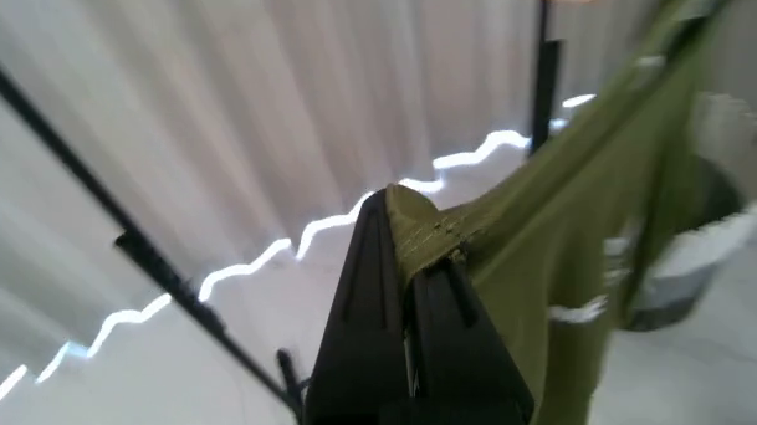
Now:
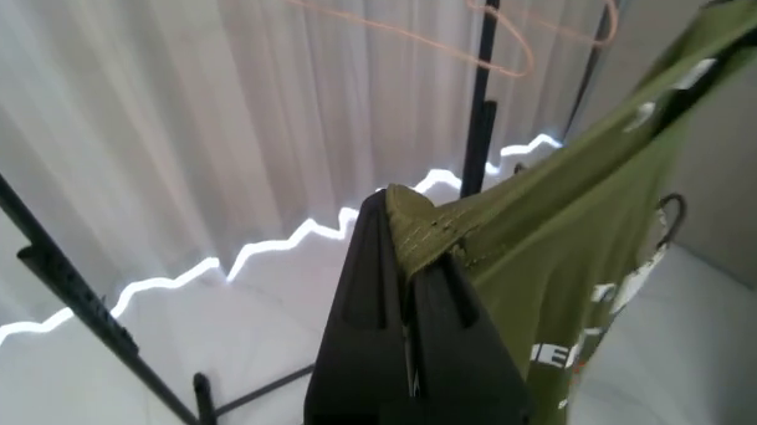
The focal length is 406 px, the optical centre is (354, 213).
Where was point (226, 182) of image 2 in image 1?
[287, 165]
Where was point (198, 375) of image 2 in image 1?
[280, 351]
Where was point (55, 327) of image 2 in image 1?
[153, 315]
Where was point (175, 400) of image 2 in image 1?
[264, 373]
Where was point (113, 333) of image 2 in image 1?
[202, 313]
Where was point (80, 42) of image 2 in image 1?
[140, 46]
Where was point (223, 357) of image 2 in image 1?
[301, 333]
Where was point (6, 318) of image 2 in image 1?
[111, 309]
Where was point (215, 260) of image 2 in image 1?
[284, 241]
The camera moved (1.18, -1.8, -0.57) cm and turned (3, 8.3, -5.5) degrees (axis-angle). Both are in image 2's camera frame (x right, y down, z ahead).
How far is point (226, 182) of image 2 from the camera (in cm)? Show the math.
In image 1: (287, 165)
Lens distortion: small
With the camera's turn undone = (287, 165) rotated by (-3, -8.3, 5.5) degrees = (229, 176)
Shift in y = 176 − 182 = -6 px, too small to triangulate
Depth ≈ 133.8 cm
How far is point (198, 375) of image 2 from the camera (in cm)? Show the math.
In image 1: (280, 351)
Lens distortion: small
With the camera's turn undone = (280, 351) rotated by (-3, -8.3, 5.5) degrees = (200, 370)
Shift in y = 370 − 375 = -5 px, too small to triangulate
Depth ≈ 115.2 cm
